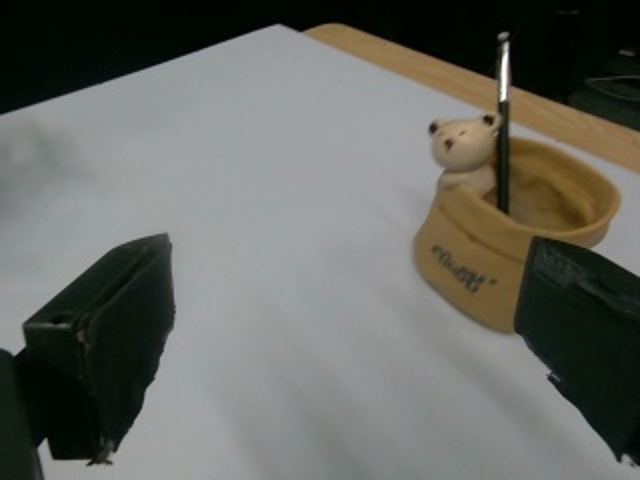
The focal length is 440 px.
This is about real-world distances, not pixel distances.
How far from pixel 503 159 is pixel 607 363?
0.174 m

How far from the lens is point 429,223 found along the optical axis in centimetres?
24.1

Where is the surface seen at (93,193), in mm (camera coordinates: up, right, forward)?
(38, -182, 341)

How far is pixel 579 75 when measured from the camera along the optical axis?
1.633 meters

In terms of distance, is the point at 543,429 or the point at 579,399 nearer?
the point at 579,399

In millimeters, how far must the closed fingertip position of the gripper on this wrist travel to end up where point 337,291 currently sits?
153

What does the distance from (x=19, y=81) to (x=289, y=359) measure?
29.32 inches

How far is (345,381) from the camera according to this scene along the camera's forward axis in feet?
0.731

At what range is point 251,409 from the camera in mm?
214

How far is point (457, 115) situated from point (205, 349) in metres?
0.305

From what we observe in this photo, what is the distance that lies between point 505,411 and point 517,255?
76 millimetres

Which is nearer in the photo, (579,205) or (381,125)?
(579,205)

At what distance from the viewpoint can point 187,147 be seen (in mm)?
382

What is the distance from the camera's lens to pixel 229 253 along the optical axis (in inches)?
11.40

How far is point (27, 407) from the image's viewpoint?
2.15 inches

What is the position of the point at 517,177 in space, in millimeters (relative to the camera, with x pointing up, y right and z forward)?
(35, 109, 246)

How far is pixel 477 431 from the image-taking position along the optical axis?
0.668 ft

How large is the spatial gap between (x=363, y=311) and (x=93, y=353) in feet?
0.662

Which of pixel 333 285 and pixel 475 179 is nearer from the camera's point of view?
pixel 475 179

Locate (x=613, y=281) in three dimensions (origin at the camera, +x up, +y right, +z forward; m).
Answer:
(-0.007, 0.048, 0.073)

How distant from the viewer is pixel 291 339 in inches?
9.50

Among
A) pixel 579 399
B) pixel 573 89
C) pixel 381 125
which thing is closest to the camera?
pixel 579 399

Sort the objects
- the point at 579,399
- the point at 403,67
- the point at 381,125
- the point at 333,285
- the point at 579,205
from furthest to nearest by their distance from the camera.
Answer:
1. the point at 403,67
2. the point at 381,125
3. the point at 333,285
4. the point at 579,205
5. the point at 579,399

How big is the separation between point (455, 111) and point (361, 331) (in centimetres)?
25.6

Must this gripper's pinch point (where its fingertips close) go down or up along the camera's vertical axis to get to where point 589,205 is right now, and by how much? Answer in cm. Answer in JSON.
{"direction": "up", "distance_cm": 2.3}

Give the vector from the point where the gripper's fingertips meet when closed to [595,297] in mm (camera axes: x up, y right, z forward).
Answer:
(-3, 41, -41)

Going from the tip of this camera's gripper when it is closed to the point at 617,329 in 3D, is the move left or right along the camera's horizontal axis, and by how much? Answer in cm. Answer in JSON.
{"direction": "right", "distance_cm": 4.1}
